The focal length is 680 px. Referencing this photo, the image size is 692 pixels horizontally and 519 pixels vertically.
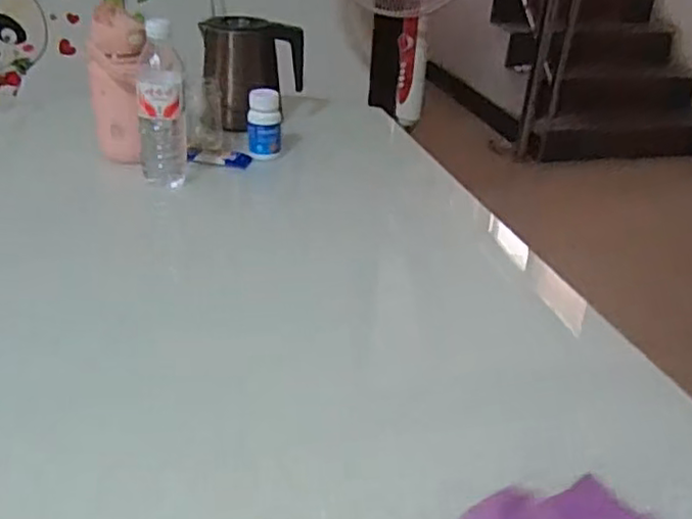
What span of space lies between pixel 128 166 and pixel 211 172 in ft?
0.490

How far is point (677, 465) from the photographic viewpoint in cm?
53.0

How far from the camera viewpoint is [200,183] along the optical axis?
1.140 m

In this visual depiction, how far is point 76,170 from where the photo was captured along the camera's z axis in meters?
2.067

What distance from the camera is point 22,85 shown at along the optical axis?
1839mm

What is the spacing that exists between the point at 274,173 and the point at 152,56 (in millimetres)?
402

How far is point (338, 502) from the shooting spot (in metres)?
0.499

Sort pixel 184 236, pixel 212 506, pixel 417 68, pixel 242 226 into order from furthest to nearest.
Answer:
pixel 417 68 → pixel 242 226 → pixel 184 236 → pixel 212 506

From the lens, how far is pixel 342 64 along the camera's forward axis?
6.103 ft

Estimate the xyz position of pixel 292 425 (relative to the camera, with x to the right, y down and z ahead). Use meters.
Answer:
(-0.045, 0.141, 0.575)

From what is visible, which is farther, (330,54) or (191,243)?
(330,54)

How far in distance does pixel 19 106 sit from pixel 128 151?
3.464ft

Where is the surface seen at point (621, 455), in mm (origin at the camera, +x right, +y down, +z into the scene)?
(220, 156, 538)

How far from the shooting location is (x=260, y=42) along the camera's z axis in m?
1.179

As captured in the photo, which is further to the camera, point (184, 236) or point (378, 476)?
point (184, 236)

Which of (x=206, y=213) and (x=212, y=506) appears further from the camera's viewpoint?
(x=206, y=213)

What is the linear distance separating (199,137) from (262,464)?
70.3 centimetres

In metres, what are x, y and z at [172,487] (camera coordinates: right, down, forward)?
(-0.129, 0.170, 0.502)

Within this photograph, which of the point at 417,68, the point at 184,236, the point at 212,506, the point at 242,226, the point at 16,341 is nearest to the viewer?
the point at 212,506

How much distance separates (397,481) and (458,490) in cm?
4.7

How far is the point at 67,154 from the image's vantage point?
2.022 metres

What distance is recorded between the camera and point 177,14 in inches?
70.34

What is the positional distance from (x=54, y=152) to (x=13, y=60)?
0.305 metres
